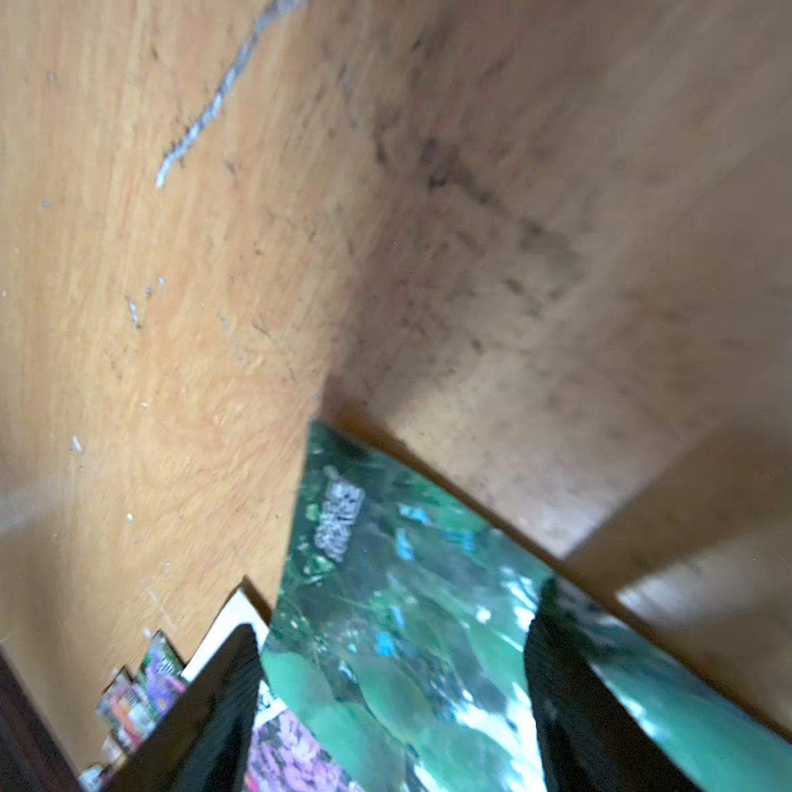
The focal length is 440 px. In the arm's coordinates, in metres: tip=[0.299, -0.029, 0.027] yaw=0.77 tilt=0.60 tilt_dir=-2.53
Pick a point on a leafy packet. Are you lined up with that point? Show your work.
Leafy packet: at (358, 536)
Going straight down, the gripper lands at: (422, 592)
Error right in the picture ≈ -0.020 m
Error up in the picture ≈ 0.007 m
Picture right, in the arm's axes = (cos(yaw), sin(yaw)) = (cos(0.77), sin(0.77)) = (0.718, 0.696)
Picture up, in the arm's axes = (-sin(yaw), cos(yaw)) = (-0.696, 0.718)
Move = error right × picture right + error up × picture up = -0.020 × (0.718, 0.696) + 0.007 × (-0.696, 0.718) = (-0.019, -0.009) m
Goal = tip + move = (0.299, -0.029) + (-0.019, -0.009) = (0.280, -0.038) m
Length of the move = √((-0.019)² + (-0.009)²) = 0.021 m
Lined up (within 0.02 m)? 0.021 ≥ 0.02, so no
